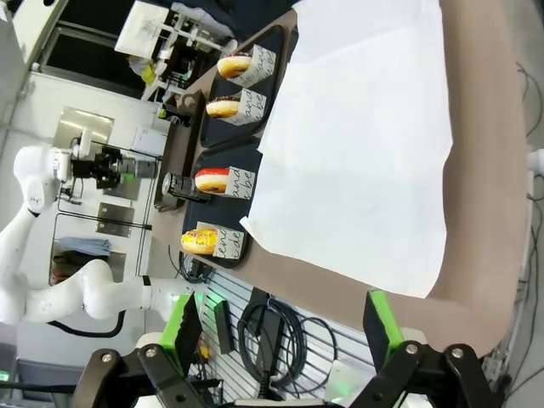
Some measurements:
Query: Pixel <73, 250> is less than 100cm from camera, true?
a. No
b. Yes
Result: a
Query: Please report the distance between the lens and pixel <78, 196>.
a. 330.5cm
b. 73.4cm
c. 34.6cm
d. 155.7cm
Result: a
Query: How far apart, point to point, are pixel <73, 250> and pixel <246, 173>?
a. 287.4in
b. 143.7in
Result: b
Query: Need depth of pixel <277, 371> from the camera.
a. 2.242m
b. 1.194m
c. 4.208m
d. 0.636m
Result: d
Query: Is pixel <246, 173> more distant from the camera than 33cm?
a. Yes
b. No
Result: a
